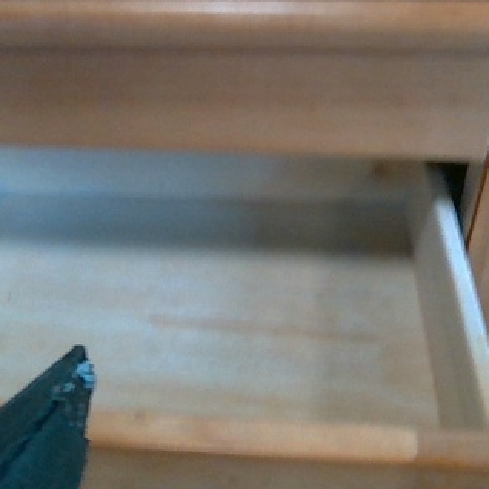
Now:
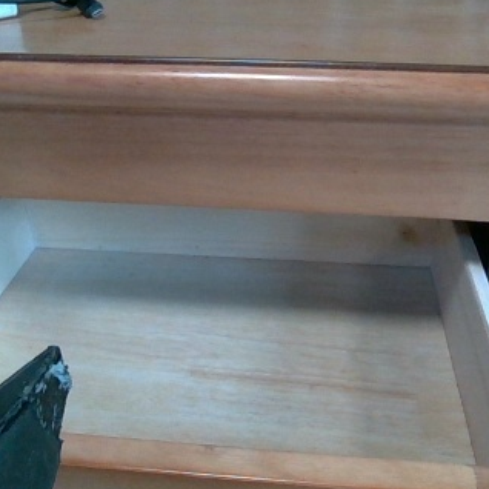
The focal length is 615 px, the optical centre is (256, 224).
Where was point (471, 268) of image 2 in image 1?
[439, 208]
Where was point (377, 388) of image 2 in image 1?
[342, 332]
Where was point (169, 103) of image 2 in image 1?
[105, 40]
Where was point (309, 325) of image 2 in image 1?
[276, 268]
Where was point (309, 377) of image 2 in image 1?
[273, 322]
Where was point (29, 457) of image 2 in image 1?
on the gripper
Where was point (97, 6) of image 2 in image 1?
out of view
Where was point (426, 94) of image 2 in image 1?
[384, 24]
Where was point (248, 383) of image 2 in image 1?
[210, 330]
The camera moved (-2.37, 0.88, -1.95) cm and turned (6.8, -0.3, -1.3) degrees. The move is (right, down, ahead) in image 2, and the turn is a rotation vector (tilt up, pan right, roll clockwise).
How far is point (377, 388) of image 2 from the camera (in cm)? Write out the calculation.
Match in image 1: (342, 332)
Lens distortion: small
Corrected for the turn = (342, 332) rotated by (-6.8, 0.3, 1.3) degrees = (344, 411)
Parallax in x = 344 - 377 = -33 px
Pixels from centre = 344 - 256 = 88 px
Depth = (focal length · move right - pixels from centre · move ahead) / parallax = (615 · (-2.37) - 88 · (-1.95)) / (-33) = (-1457.55 - (-171.6)) / (-33) = -1285.95 / (-33) = 39.0 cm
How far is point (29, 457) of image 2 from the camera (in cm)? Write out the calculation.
Match in image 1: it moves with the camera, so can't triangulate
Depth ≈ 8.7 cm
